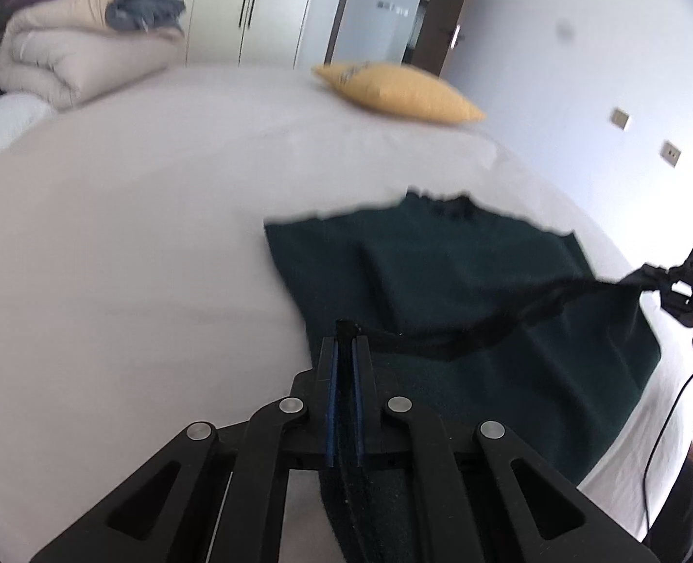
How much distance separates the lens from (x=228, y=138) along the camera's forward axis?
1.407ft

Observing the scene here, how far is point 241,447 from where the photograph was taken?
0.202ft

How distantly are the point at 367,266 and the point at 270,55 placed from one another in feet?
6.981

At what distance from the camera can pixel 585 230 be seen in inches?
20.92

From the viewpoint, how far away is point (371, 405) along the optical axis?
8.4 centimetres

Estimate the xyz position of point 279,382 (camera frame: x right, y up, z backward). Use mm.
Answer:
(-45, -69, -193)

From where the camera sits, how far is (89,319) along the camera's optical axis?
6.89 inches

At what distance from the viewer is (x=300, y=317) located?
0.234 metres

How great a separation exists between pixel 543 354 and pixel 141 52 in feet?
3.728

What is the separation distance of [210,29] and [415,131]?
172.6cm

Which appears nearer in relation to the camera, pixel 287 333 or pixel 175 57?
pixel 287 333

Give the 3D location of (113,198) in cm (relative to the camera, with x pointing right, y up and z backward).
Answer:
(-28.1, 9.7, -27.3)

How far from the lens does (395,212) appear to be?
1.166ft

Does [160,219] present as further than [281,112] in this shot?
No

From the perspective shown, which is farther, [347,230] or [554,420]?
[347,230]

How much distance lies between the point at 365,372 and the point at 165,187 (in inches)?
13.29

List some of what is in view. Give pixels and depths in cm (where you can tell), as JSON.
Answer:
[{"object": "dark green knitted garment", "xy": [451, 285], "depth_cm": 27.3}, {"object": "white bed sheet", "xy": [135, 247], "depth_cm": 23.6}, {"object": "yellow cushion", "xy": [397, 93], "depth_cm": 62.8}, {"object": "rolled beige duvet", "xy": [77, 57]}]

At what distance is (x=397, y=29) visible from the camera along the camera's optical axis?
271.2cm
